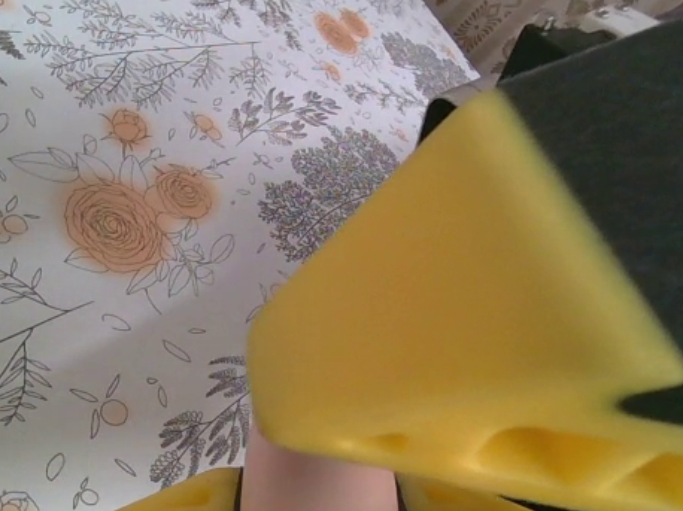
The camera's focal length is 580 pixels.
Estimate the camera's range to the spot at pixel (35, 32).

I'd estimate 25 centimetres.

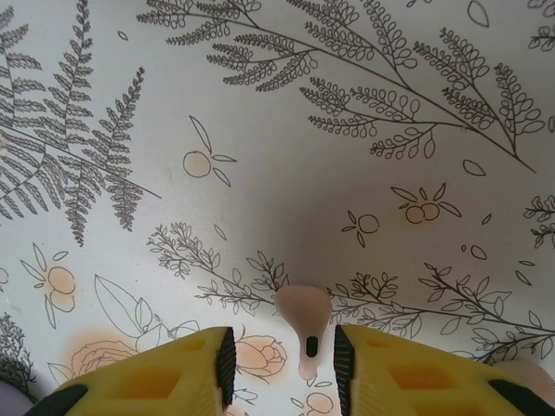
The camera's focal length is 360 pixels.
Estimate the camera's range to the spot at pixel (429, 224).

I'd estimate 10 centimetres.

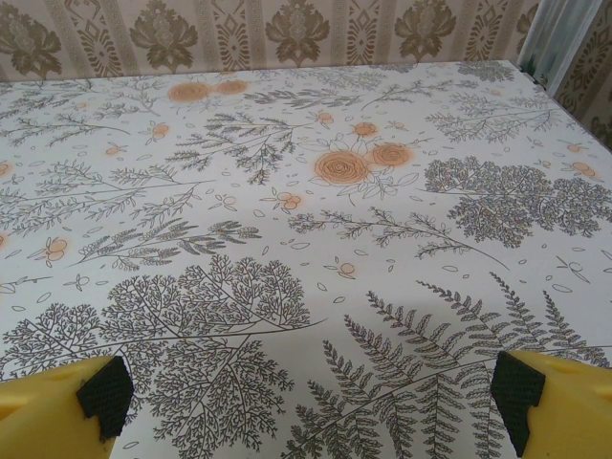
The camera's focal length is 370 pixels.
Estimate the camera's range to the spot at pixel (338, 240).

I'd estimate 23 centimetres.

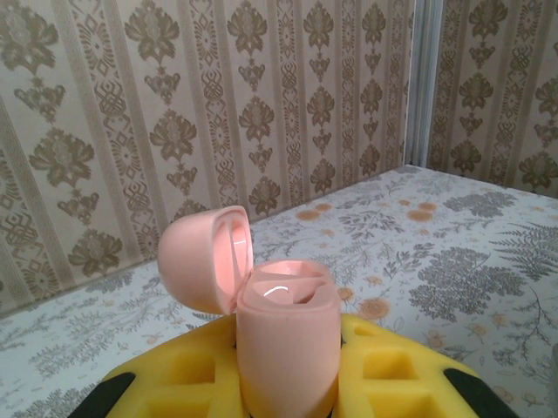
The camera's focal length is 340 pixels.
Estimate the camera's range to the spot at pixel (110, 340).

I'd estimate 35 centimetres.

